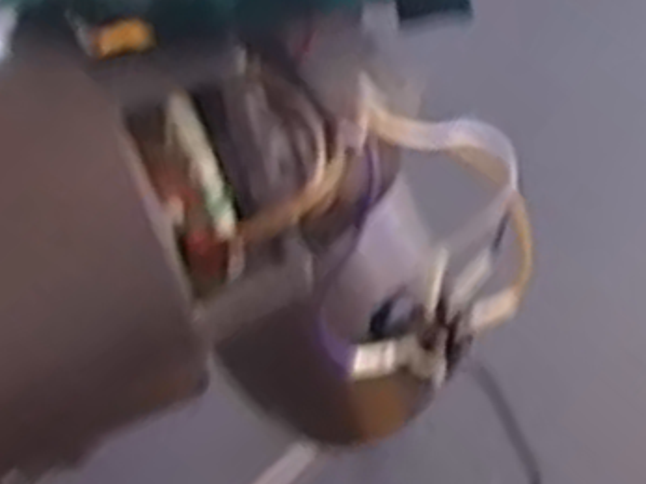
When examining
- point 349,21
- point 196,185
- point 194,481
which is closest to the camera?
point 196,185

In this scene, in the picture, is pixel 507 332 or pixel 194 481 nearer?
pixel 194 481

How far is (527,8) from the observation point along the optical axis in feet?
7.857

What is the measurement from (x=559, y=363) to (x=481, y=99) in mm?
558

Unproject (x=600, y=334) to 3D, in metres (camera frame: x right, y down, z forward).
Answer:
(0.545, 0.183, 2.477)

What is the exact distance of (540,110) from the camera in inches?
96.15

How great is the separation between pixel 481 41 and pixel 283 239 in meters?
2.143

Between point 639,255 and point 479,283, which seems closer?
point 479,283

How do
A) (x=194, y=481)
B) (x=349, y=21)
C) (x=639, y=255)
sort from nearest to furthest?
(x=349, y=21), (x=194, y=481), (x=639, y=255)

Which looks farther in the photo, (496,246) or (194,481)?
(194,481)

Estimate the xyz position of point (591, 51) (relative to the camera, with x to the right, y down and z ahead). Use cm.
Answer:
(50.9, -36.3, 238.0)

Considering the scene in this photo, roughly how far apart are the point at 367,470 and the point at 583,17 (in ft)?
4.016

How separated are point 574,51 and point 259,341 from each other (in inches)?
70.26

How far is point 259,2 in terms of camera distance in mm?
413

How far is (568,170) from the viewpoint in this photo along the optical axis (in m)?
2.451

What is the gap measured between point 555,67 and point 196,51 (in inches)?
81.39

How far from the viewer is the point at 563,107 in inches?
95.77

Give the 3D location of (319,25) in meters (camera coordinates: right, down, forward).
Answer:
(-0.001, -0.081, 0.476)

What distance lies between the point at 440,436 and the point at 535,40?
1.134 meters

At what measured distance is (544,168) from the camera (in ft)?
8.072

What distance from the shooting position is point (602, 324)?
2.467 meters

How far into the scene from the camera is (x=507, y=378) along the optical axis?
253.3 centimetres

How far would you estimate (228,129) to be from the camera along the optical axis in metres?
0.447
